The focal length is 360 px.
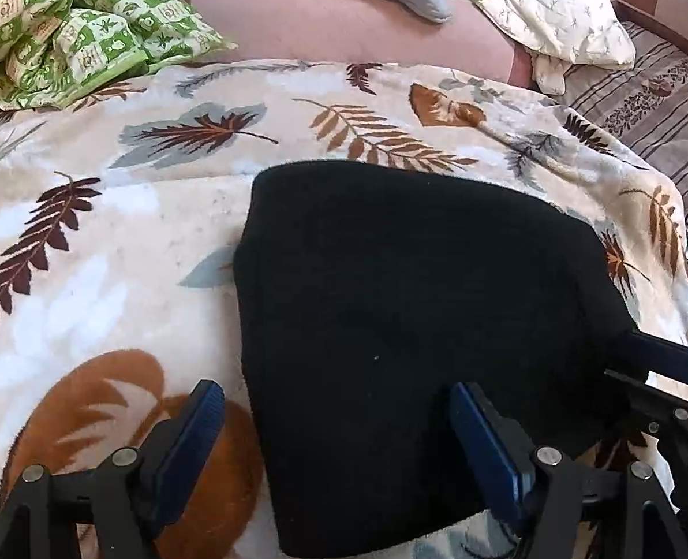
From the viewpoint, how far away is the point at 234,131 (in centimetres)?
29.8

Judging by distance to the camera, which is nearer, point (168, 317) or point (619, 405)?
point (619, 405)

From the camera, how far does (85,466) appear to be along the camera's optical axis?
10.3 centimetres

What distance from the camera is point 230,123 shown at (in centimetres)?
30.7

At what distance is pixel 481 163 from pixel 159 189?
0.303 metres

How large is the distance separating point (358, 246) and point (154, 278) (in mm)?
115

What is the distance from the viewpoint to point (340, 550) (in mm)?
86

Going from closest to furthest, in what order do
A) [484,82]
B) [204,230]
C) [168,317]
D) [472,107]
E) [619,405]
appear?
[619,405], [168,317], [204,230], [472,107], [484,82]

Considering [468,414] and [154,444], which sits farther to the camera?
[468,414]

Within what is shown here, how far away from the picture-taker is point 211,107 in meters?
0.328

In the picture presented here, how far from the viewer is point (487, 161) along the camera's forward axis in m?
0.343

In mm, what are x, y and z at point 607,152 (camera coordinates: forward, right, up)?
(407, 401, 196)

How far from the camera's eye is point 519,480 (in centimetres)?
6.4

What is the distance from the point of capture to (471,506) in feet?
0.308

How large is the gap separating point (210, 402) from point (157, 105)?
356mm

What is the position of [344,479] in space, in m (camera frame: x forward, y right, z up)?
(0.097, 0.001, -0.061)

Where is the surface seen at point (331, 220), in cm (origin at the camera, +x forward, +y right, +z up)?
(14.8, -0.5, 2.5)

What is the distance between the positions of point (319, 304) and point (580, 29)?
789mm

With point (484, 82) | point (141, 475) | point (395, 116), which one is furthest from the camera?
point (484, 82)

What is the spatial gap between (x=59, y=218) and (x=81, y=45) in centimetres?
29.4

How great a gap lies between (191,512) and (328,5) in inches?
26.05

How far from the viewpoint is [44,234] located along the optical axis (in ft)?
0.590

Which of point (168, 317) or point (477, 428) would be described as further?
point (168, 317)
